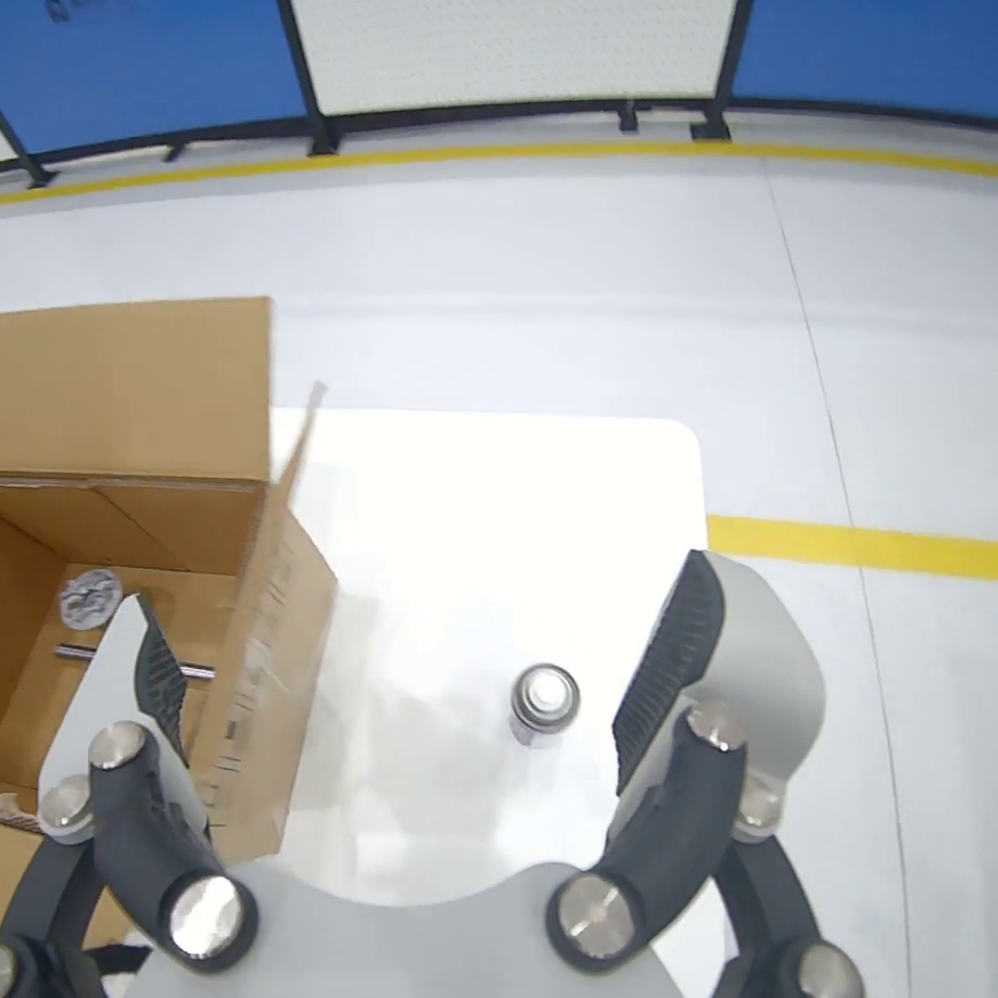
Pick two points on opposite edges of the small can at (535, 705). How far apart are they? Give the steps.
Actual size ≈ 4.2 cm
Opposite edges: (510, 705), (579, 705)
Size in pixels = 579 - 510 = 69 px
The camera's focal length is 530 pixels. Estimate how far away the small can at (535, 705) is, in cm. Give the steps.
Depth = focal length × actual size / size in pixels = 530 × 4.2 / 69 = 32.3 cm
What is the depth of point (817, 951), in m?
0.06
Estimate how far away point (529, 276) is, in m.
1.55
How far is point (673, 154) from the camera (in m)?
1.73
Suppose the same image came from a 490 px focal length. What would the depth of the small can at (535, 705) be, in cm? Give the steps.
Depth = focal length × actual size / size in pixels = 490 × 4.2 / 69 = 29.8 cm
